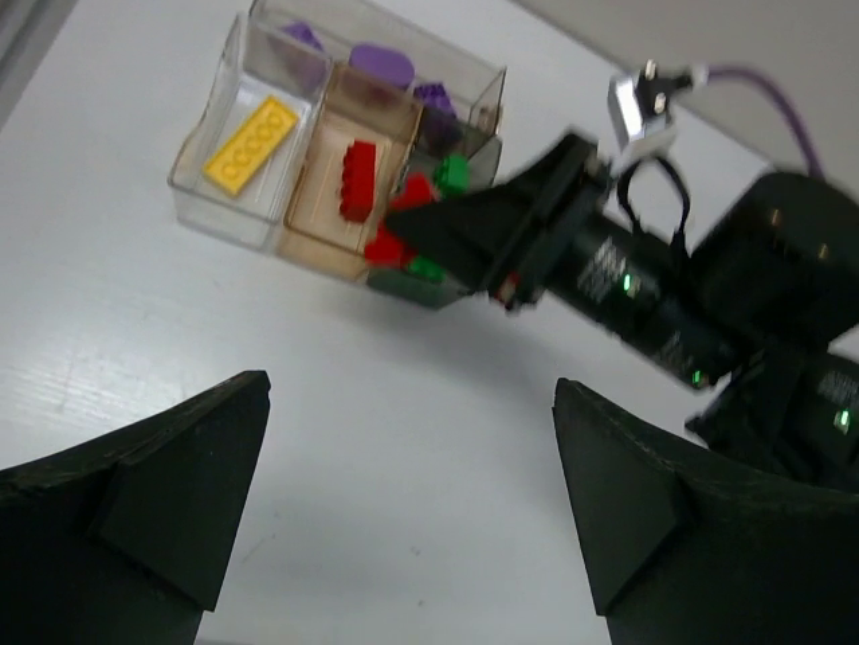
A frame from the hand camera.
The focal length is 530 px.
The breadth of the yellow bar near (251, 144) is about 3 cm.
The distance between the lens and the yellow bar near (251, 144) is 44 cm.
